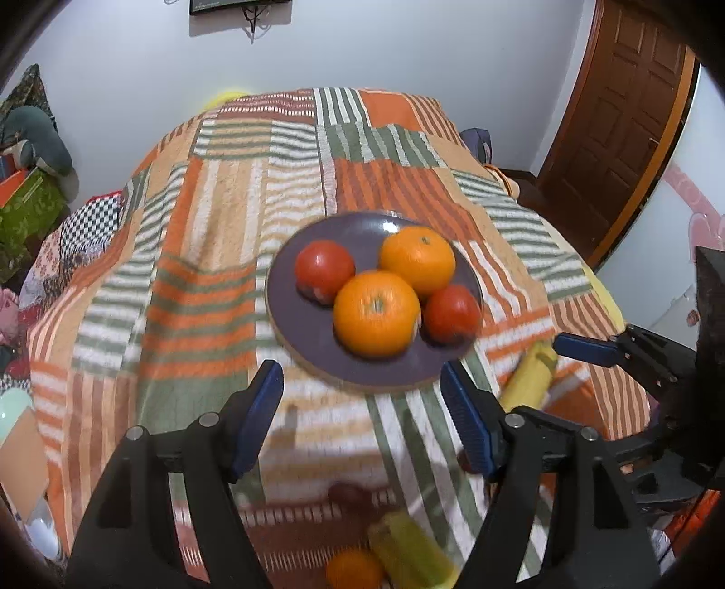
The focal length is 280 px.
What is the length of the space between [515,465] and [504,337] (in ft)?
0.662

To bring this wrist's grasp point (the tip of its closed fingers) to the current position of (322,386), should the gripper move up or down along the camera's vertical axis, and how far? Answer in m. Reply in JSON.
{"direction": "down", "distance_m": 0.034}

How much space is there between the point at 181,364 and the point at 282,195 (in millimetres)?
237

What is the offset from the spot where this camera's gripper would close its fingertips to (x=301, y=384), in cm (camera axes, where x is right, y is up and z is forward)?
(-4.5, -3.3, 6.3)

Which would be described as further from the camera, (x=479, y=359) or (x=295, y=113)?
(x=295, y=113)

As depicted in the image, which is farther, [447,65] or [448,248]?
[447,65]

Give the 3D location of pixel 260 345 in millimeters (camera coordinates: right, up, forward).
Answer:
(-79, -41, 202)

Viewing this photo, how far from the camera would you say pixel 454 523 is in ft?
0.437

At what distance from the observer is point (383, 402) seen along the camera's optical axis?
0.625 feet

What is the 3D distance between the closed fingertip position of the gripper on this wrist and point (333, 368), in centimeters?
7.1

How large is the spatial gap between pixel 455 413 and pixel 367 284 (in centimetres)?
12.0

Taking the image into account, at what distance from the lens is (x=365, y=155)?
39.8cm

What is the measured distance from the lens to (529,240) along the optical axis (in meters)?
0.337

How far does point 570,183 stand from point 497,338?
2056mm

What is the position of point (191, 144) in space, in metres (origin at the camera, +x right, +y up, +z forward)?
(-0.256, 0.220, 0.314)

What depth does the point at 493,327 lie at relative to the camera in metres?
0.238

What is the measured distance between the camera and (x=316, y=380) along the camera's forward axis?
198 millimetres

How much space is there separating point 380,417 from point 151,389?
18.6cm

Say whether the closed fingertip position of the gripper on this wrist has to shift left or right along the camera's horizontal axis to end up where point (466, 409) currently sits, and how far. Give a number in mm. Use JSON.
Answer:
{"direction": "right", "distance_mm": 35}

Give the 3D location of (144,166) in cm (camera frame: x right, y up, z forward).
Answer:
(-41.1, 23.7, 36.2)

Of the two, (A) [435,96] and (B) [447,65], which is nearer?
(B) [447,65]

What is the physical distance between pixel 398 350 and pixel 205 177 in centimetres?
32.2

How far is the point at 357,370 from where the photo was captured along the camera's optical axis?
201 millimetres

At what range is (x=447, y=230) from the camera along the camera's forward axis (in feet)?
1.041

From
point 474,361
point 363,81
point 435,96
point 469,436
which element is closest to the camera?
point 469,436

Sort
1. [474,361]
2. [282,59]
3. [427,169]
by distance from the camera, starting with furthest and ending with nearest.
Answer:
[282,59] → [427,169] → [474,361]

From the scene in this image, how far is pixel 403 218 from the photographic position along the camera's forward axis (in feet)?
0.979
